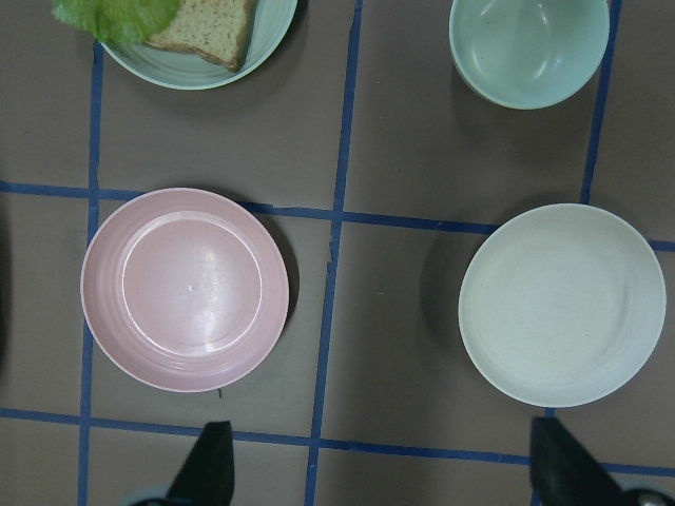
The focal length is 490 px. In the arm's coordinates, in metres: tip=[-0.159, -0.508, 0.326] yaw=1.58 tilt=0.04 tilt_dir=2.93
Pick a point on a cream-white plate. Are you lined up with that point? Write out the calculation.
Cream-white plate: at (563, 290)
Spot straight below the gripper: (352, 285)
Error right in the picture ≈ 0.212 m
Error up in the picture ≈ -0.008 m
Picture right, in the arm's axes = (cos(yaw), sin(yaw)) = (cos(1.58), sin(1.58)) = (-0.009, 1.000)
Picture up, in the arm's axes = (-sin(yaw), cos(yaw)) = (-1.000, -0.009)
Move = error right × picture right + error up × picture up = 0.212 × (-0.009, 1.000) + (-0.008) × (-1.000, -0.009) = (0.006, 0.212) m
Goal = tip + move = (-0.159, -0.508) + (0.006, 0.212) = (-0.153, -0.296) m
Length of the move = √(0.006² + 0.212²) = 0.212 m
Lined up (within 0.02 m)? 0.212 ≥ 0.02, so no
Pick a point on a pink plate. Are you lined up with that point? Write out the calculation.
Pink plate: at (184, 284)
Spot straight below the gripper: (352, 285)
Error right in the picture ≈ -0.172 m
Error up in the picture ≈ 0.006 m
Picture right, in the arm's axes = (cos(yaw), sin(yaw)) = (cos(1.58), sin(1.58)) = (-0.009, 1.000)
Picture up, in the arm's axes = (-sin(yaw), cos(yaw)) = (-1.000, -0.009)
Move = error right × picture right + error up × picture up = -0.172 × (-0.009, 1.000) + 0.006 × (-1.000, -0.009) = (-0.004, -0.172) m
Goal = tip + move = (-0.159, -0.508) + (-0.004, -0.172) = (-0.163, -0.680) m
Length of the move = √((-0.004)² + (-0.172)²) = 0.172 m
Lined up (within 0.02 m)? 0.172 ≥ 0.02, so no
